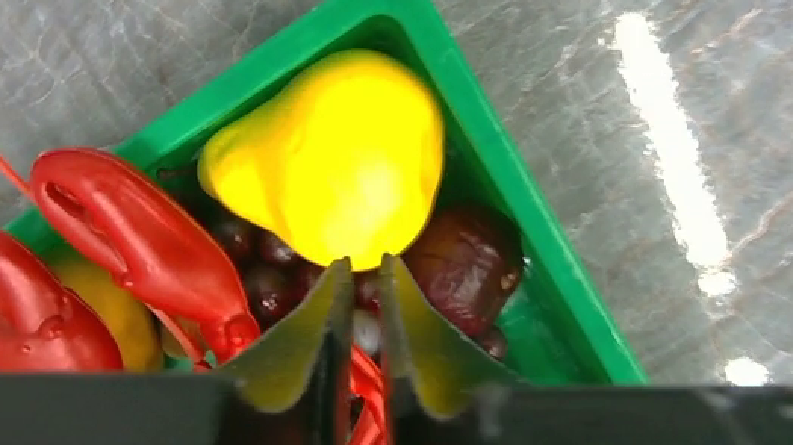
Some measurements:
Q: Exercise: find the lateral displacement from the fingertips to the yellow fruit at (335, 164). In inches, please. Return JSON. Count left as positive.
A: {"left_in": 0.4}
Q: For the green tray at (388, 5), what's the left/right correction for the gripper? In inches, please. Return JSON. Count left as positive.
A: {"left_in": -0.3}
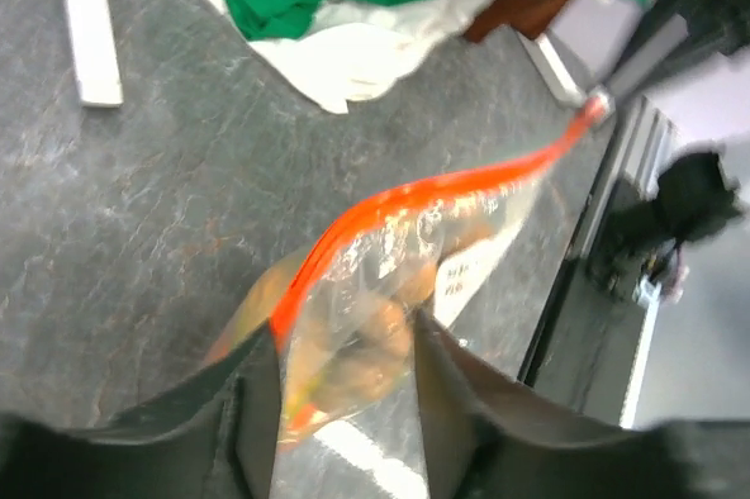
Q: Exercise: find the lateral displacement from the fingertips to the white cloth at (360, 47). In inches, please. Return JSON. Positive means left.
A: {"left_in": -0.3}
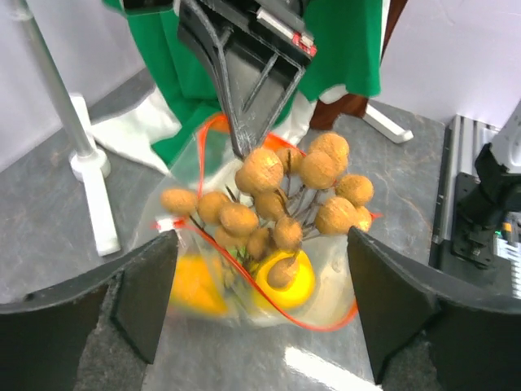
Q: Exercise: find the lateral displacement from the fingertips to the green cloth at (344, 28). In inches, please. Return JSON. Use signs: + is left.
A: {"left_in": -3.5}
